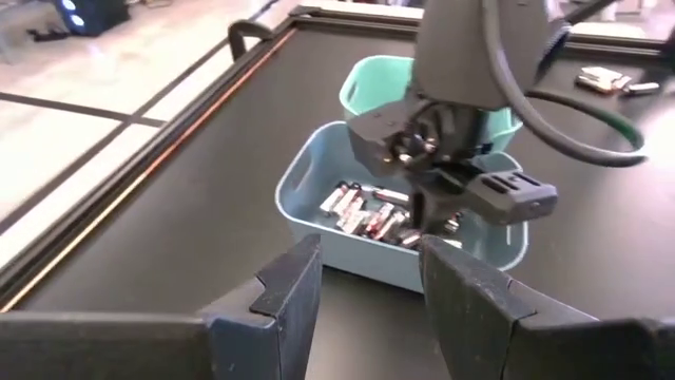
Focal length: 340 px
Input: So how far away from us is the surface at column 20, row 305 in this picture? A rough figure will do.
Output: Approx. 0.33 metres
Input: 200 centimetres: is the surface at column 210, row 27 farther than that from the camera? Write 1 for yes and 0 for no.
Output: 1
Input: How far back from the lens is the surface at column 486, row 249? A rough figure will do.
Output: Approx. 0.35 metres
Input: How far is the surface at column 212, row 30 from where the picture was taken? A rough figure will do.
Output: Approx. 3.21 metres
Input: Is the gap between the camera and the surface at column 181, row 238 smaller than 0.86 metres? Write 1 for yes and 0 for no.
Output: 1
